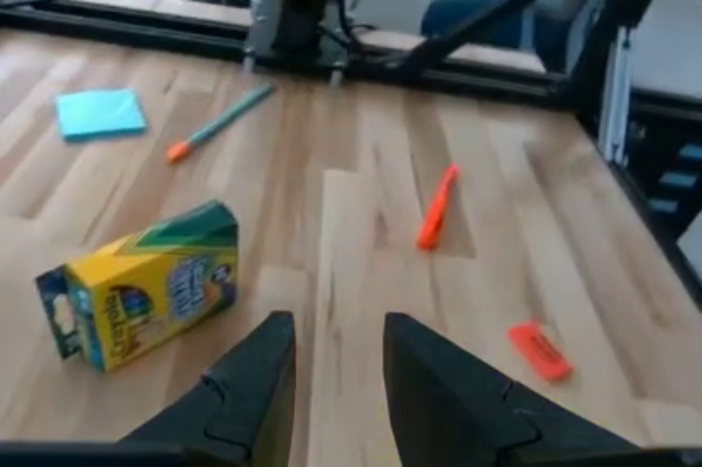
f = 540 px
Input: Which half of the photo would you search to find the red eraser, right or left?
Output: right
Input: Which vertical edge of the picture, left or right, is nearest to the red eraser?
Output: right
